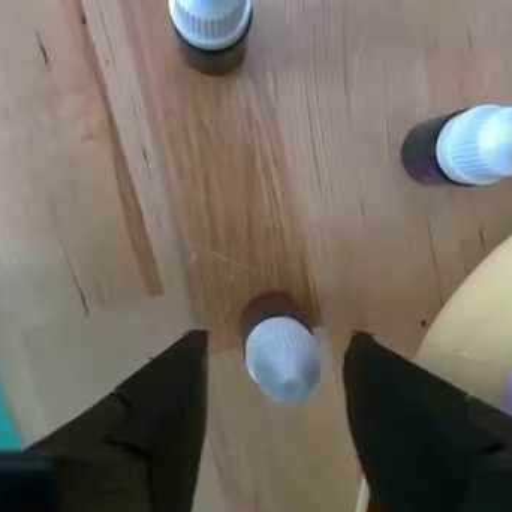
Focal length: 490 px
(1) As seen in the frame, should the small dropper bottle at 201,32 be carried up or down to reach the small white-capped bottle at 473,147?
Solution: down
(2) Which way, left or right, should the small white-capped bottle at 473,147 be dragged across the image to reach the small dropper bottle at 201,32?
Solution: left
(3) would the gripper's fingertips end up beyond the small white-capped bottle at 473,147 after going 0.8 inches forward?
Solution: yes
